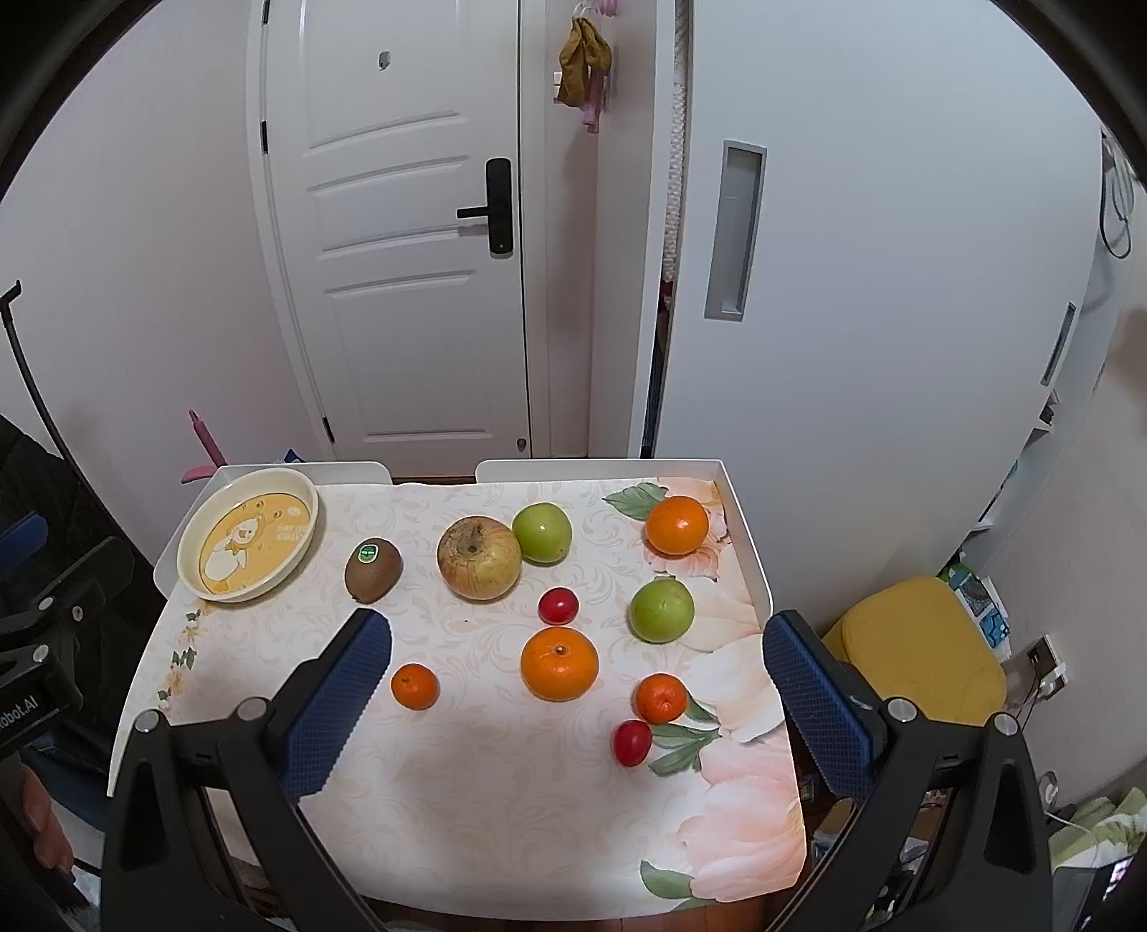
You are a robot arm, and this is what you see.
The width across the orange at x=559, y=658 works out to 55 mm.
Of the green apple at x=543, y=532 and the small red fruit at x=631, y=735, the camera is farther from the green apple.
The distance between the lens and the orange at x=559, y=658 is 289 mm.
